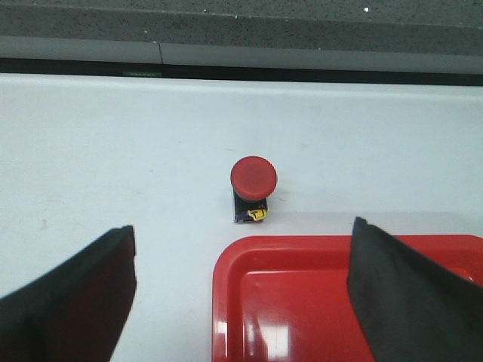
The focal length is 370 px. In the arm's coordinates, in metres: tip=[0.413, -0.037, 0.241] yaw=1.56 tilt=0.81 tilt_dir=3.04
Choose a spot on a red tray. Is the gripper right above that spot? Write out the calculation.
Red tray: pixel (282, 309)
Going straight down, the gripper lands at: (205, 318)
Error right in the picture ≈ 0.066 m
Error up in the picture ≈ 0.009 m
Picture right, in the arm's axes = (cos(yaw), sin(yaw)) = (cos(1.56), sin(1.56)) = (0.011, 1.000)
Picture up, in the arm's axes = (-sin(yaw), cos(yaw)) = (-1.000, 0.011)
Move = error right × picture right + error up × picture up = 0.066 × (0.011, 1.000) + 0.009 × (-1.000, 0.011) = (-0.008, 0.066) m
New position = tip + move = (0.413, -0.037) + (-0.008, 0.066) = (0.405, 0.029) m
Length of the move = √((-0.008)² + 0.066²) = 0.066 m
Lined up (within 0.02 m)? 0.066 ≥ 0.02, so no
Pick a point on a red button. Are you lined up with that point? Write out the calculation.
Red button: pixel (253, 175)
Going straight down, the gripper lands at: (205, 318)
Error right in the picture ≈ 0.029 m
Error up in the picture ≈ 0.102 m
Picture right, in the arm's axes = (cos(yaw), sin(yaw)) = (cos(1.56), sin(1.56)) = (0.011, 1.000)
Picture up, in the arm's axes = (-sin(yaw), cos(yaw)) = (-1.000, 0.011)
Move = error right × picture right + error up × picture up = 0.029 × (0.011, 1.000) + 0.102 × (-1.000, 0.011) = (-0.102, 0.030) m
New position = tip + move = (0.413, -0.037) + (-0.102, 0.030) = (0.311, -0.007) m
Length of the move = √((-0.102)² + 0.030²) = 0.106 m
Lined up (within 0.02 m)? 0.106 ≥ 0.02, so no
